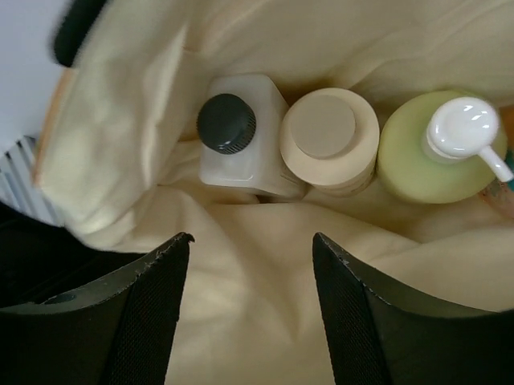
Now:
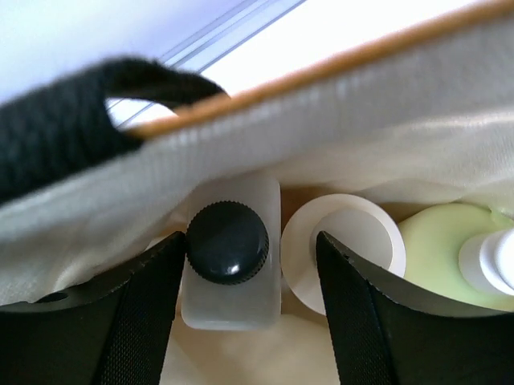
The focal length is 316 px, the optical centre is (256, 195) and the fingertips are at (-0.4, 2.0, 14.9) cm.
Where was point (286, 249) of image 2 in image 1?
[282, 133]
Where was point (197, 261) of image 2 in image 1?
[204, 135]
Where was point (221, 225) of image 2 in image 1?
[221, 112]
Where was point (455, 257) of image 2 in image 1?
[418, 136]
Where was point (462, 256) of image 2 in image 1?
[423, 134]
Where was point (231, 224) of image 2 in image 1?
[228, 111]
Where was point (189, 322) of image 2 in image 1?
[205, 179]
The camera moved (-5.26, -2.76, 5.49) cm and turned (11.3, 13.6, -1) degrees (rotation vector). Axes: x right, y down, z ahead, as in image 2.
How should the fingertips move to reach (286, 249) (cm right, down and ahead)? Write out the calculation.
Match in image 1: (282, 133)
Lens distortion: small
Corrected for the turn = (282, 133) rotated by (-11.3, -13.6, 1) degrees = (207, 196)
Shift in x = 207 - 286 = -79 px
Pixels from centre = 207 - 256 = -49 px
Depth = (focal length * move right - pixels from centre * move ahead) / shift = (316 * (-5.26) - (-49) * 5.49) / (-79) = (-1662.16 - (-269.01)) / (-79) = -1393.15 / (-79) = 17.6 cm
Right of the camera = (x - centre x) * depth / focal length = (286 - 256) * 17.6 / 316 = 1.7 cm
Down from the camera = (y - centre y) * depth / focal length = (249 - 195) * 17.6 / 316 = 3.0 cm
Offset = (right, down, depth) - fingertips = (1.7, 3.0, 17.6) - (-0.4, 2.0, 14.9) = (2.1, 1.0, 2.7) cm
Between the fingers? no
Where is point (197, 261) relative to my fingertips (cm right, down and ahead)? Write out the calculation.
Match in image 1: (204, 135)
Lens distortion: small
Corrected for the turn = (204, 135) rotated by (-11.3, -13.6, 1) degrees = (124, 195)
Shift in x = 124 - 197 = -73 px
Pixels from centre = 124 - 256 = -132 px
Depth = (focal length * move right - pixels from centre * move ahead) / shift = (316 * (-5.26) - (-132) * 5.49) / (-73) = (-1662.16 - (-724.68)) / (-73) = -937.48 / (-73) = 12.8 cm
Right of the camera = (x - centre x) * depth / focal length = (197 - 256) * 12.8 / 316 = -2.4 cm
Down from the camera = (y - centre y) * depth / focal length = (261 - 195) * 12.8 / 316 = 2.7 cm
Offset = (right, down, depth) - fingertips = (-2.4, 2.7, 12.8) - (-0.4, 2.0, 14.9) = (-2.0, 0.7, -2.1) cm
Between the fingers? maybe
